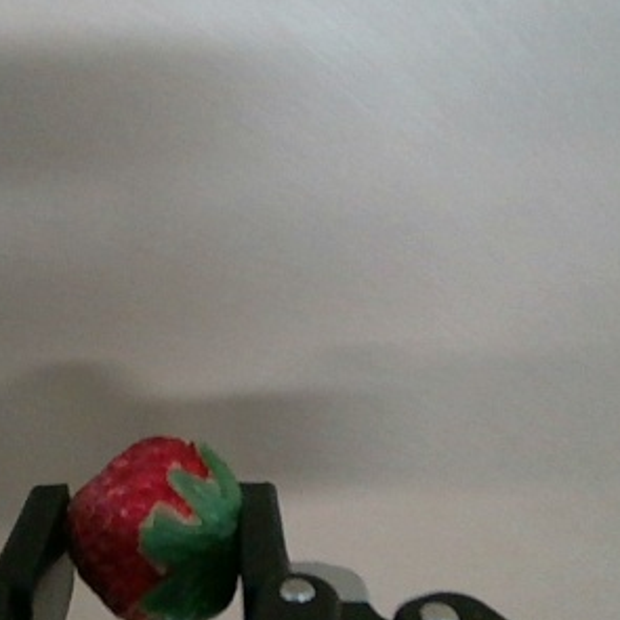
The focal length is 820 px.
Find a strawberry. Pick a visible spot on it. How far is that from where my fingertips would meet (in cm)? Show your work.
Where the fingertips would meet: pixel (153, 530), depth ≈ 16.4 cm
Strawberry: pixel (152, 526), depth ≈ 13.6 cm
Ahead = object depth − fingertip depth = 13.6 − 16.4 = -2.8 cm
Right of the fingertips ≈ 0.2 cm
Down from the fingertips ≈ -1.1 cm
Total distance = √(ahead² + right² + down²) = √((-2.8)² + 0.2² + (-1.1)²) = 3.0 cm
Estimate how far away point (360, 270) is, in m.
0.19
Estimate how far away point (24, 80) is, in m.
0.18
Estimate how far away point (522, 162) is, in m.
0.19
